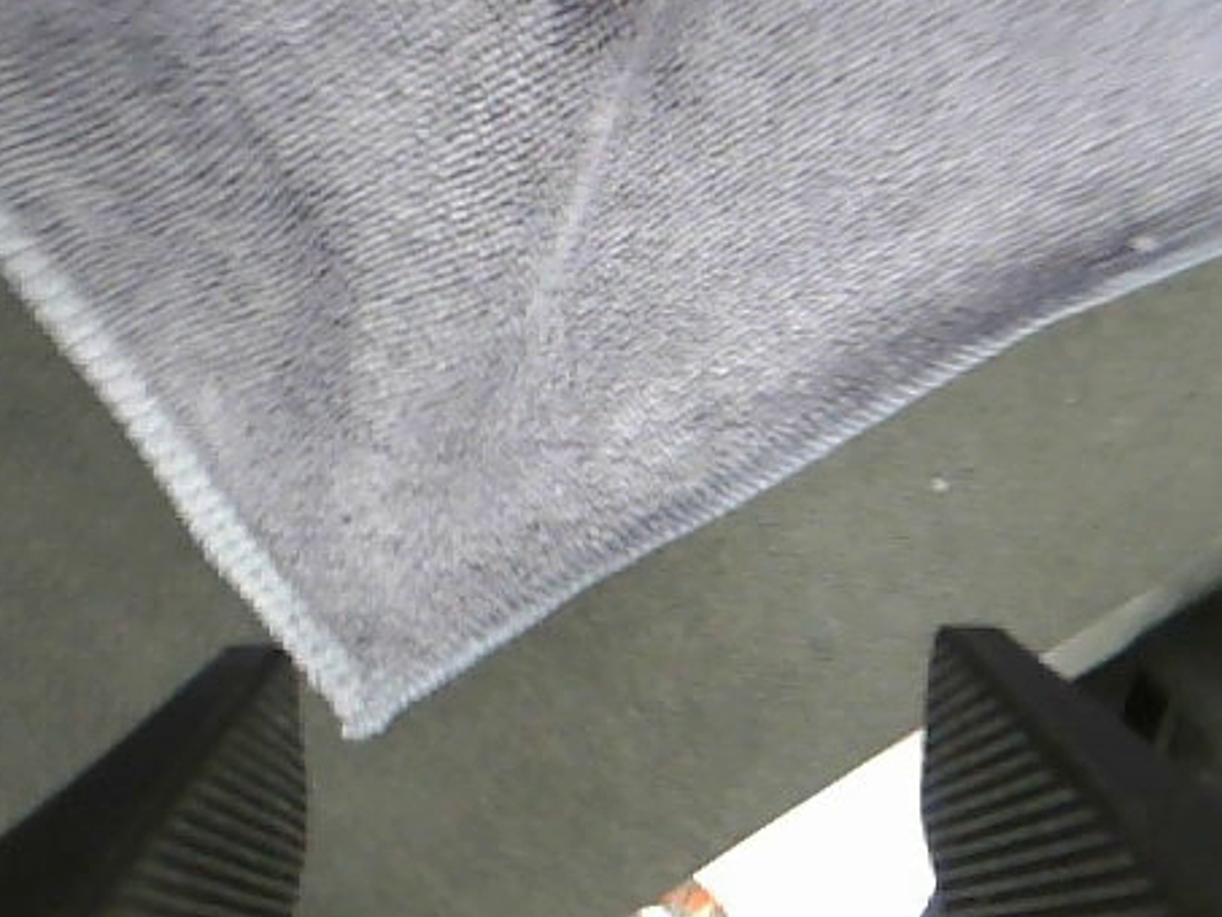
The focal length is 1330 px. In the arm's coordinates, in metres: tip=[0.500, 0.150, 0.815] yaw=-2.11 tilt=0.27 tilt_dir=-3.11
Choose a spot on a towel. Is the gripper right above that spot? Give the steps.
Towel: at (484, 173)
Where the gripper would land: (517, 317)
Error right in the image ≈ -0.004 m
Error up in the image ≈ 0.022 m
Image right, in the arm's axes = (cos(yaw), sin(yaw)) = (cos(-2.11), sin(-2.11)) = (-0.513, -0.858)
Image up, in the arm's axes = (-sin(yaw), cos(yaw)) = (0.858, -0.513)
Move = error right * image right + error up * image up = -0.004 * (-0.513, -0.858) + 0.022 * (0.858, -0.513) = (0.021, -0.008) m
Goal = tip + move = (0.500, 0.150) + (0.021, -0.008) = (0.521, 0.142) m
Length of the move = sqrt(0.021^2 + (-0.008)^2) = 0.022 m
Lined up (within 0.02 m)? 0.022 >= 0.02, so no
